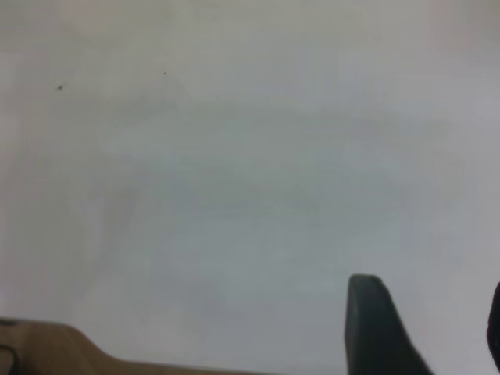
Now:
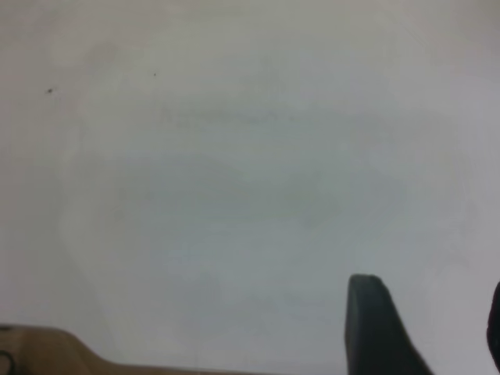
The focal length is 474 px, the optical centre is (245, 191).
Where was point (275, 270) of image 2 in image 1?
[280, 270]
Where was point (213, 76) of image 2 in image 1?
[222, 74]
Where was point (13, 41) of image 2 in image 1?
[23, 36]
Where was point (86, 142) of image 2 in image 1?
[94, 138]
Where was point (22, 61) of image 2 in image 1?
[31, 56]
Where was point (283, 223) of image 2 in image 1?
[289, 223]
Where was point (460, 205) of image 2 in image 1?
[468, 209]
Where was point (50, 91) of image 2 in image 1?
[60, 87]
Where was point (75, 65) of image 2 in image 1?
[84, 61]
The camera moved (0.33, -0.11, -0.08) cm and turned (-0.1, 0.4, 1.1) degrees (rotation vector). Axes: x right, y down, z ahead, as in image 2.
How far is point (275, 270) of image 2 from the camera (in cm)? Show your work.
Match in image 1: (280, 270)
Lens distortion: small
With the camera's turn undone = (280, 270) rotated by (0.1, -0.4, -1.1) degrees = (278, 268)
Disparity in x = 278 - 275 = 3 px, too small to triangulate
Depth ≈ 43.0 cm
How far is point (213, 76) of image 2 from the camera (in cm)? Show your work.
Match in image 1: (222, 74)
Lens distortion: small
With the camera's turn undone = (222, 74) rotated by (0.1, -0.4, -1.1) degrees = (216, 74)
Disparity in x = 216 - 213 = 3 px, too small to triangulate
Depth ≈ 51.9 cm
